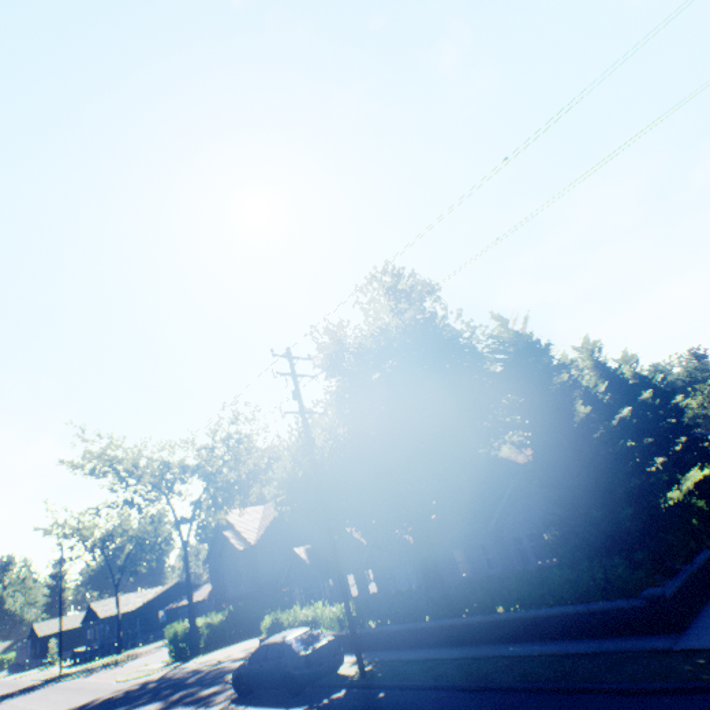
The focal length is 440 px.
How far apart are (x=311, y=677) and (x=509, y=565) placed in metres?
14.2

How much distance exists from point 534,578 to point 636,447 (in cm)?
741

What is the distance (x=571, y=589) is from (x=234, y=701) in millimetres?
12262

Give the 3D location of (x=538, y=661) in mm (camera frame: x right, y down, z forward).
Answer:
(4573, 7777, 11262)

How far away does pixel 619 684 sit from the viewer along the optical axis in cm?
882

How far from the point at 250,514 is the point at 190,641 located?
1621 centimetres

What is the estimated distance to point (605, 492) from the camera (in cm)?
1462

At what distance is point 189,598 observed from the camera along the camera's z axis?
3217cm

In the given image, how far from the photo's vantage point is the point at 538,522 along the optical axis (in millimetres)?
22231

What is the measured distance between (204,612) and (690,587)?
48.6 m

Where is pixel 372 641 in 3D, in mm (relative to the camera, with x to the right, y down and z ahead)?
(618, 11561, 17498)

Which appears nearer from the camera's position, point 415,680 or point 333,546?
point 415,680

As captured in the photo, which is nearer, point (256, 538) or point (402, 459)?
point (402, 459)

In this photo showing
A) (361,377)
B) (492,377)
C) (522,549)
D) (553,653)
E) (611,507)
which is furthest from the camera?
(522,549)

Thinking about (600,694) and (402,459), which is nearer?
(600,694)

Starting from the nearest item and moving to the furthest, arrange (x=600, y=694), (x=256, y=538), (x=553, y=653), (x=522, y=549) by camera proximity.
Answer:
(x=600, y=694)
(x=553, y=653)
(x=522, y=549)
(x=256, y=538)

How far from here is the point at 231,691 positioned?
1695 centimetres

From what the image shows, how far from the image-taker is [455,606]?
15.5 meters

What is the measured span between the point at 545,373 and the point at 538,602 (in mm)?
7685

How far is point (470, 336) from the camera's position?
20.3 m

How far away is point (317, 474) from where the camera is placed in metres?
16.5

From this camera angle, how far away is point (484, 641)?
46.9 feet

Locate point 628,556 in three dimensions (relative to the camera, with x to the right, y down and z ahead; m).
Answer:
(8.30, 6.23, 13.89)
